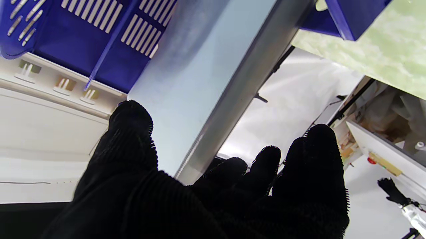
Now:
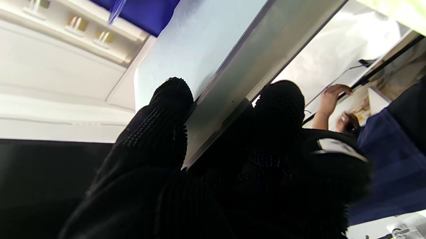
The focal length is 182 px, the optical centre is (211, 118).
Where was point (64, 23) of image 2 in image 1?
[52, 85]
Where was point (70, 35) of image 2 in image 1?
[56, 95]
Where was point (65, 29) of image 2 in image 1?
[53, 89]
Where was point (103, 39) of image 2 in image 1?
[89, 96]
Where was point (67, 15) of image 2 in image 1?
[56, 77]
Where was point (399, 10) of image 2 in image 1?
[341, 56]
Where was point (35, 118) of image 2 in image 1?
[12, 178]
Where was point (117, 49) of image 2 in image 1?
[102, 105]
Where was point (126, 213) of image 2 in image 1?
on the gripper
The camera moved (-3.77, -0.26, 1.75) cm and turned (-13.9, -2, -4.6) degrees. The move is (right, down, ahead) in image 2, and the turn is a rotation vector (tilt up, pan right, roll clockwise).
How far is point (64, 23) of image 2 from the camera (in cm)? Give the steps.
Same point in image 1: (52, 85)
Lens distortion: small
Corrected for the turn = (52, 85) rotated by (13.9, 2, 4.6) degrees = (55, 25)
Disparity in x = 55 - 64 = -9 px, too small to triangulate
Depth ≈ 48.1 cm
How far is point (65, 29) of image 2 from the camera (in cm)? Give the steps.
Same point in image 1: (53, 89)
Lens distortion: small
Corrected for the turn = (53, 89) rotated by (13.9, 2, 4.6) degrees = (57, 29)
Disparity in x = 57 - 65 = -8 px, too small to triangulate
Depth ≈ 49.2 cm
